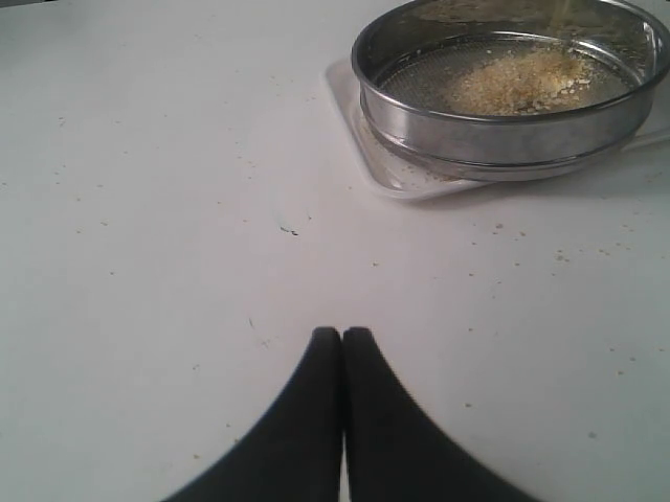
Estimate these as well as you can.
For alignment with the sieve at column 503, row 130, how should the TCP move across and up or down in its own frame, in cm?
You'd move 9.2 cm right and 2.2 cm up.
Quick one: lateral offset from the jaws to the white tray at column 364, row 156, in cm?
From here, 2.1 cm right.
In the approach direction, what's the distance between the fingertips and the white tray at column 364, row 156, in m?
Around 0.260 m forward.
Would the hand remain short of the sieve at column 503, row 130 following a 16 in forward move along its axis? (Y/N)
N
